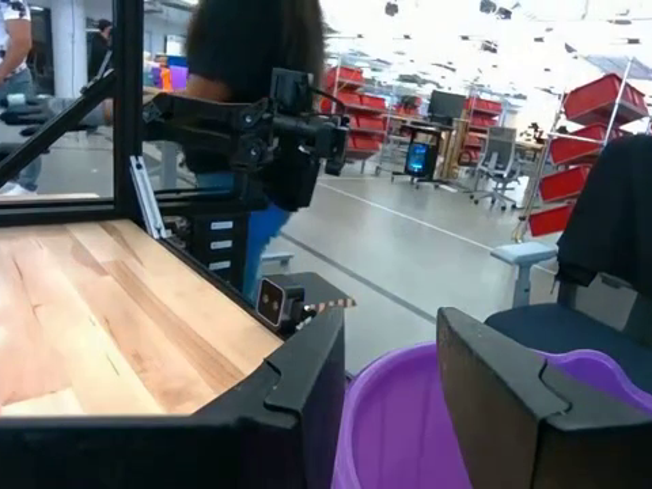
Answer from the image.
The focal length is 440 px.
camera to the point at (391,105) distance pls
Reply in plain English. The point at (391,105) lies at roughly 5.30 m from the camera.
In this photo, does the point at (159,400) lie less than 0.2 m from the point the shot was taken from? Reply YES or NO. NO
How much farther from the viewer is the point at (588,35) than the point at (451,295)? Reply in plain English. Measured from the camera, the point at (588,35) sits behind the point at (451,295) by 1.25 m.
Relative to the camera, is the point at (626,328) farther off than the point at (132,356)? Reply YES or NO. YES
Camera-to-point at (379,391) range? Reply in plain English. The distance from the camera to the point at (379,391) is 0.20 m.
